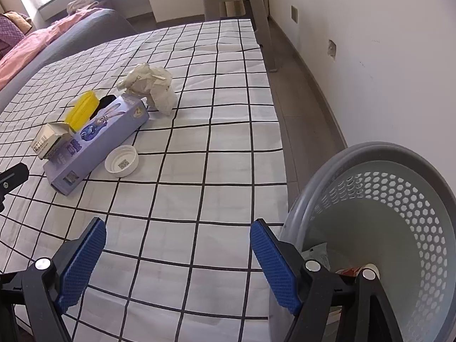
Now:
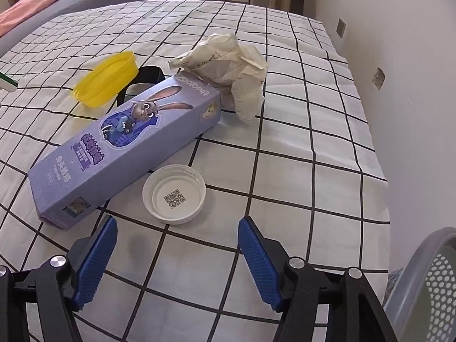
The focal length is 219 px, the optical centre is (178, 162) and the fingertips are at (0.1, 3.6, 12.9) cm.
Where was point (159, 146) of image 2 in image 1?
[112, 138]
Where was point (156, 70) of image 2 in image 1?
[111, 97]
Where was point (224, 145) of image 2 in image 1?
[151, 130]
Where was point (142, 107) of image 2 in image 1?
[100, 119]
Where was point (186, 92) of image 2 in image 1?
[123, 105]
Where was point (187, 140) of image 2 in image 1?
[129, 132]
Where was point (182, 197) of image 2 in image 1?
[127, 162]
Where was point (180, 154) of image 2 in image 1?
[127, 141]
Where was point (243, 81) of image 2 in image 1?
[155, 88]
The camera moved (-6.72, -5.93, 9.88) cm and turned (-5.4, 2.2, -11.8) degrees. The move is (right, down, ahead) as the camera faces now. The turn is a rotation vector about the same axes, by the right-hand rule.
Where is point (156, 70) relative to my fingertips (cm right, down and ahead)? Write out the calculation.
Same point in image 1: (111, 97)
Lens distortion: too large to triangulate
Depth by eye ≈ 20.0 cm
Right of the camera ≈ -2.2 cm
Down from the camera ≈ -9.1 cm
Offset = (right, down, depth) - fingertips = (-2.2, -9.1, 20.0) - (0.1, 3.6, 12.9) = (-2.3, -12.7, 7.1) cm
If I closed now, would that point be between the fingertips? no
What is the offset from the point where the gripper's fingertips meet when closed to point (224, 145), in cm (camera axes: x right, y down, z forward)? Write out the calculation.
Same point in image 1: (151, 130)
Lens distortion: small
With the camera's turn undone = (151, 130) rotated by (5.4, -2.2, 11.8) degrees = (151, 103)
Parallax in x = 151 - 224 = -73 px
Pixels from centre = 151 - 178 = -27 px
Depth = (focal length × move right - pixels from centre × move ahead) / parallax = (219 × (-6.72) - (-27) × 9.88) / (-73) = (-1471.68 - (-266.76)) / (-73) = -1204.92 / (-73) = 16.5 cm
Right of the camera = (x - centre x) × depth / focal length = (224 - 178) × 16.5 / 219 = 3.5 cm
Down from the camera = (y - centre y) × depth / focal length = (145 - 162) × 16.5 / 219 = -1.3 cm
Offset = (right, down, depth) - fingertips = (3.5, -1.3, 16.5) - (0.1, 3.6, 12.9) = (3.4, -4.9, 3.6) cm
If I closed now, would that point be between the fingertips? no
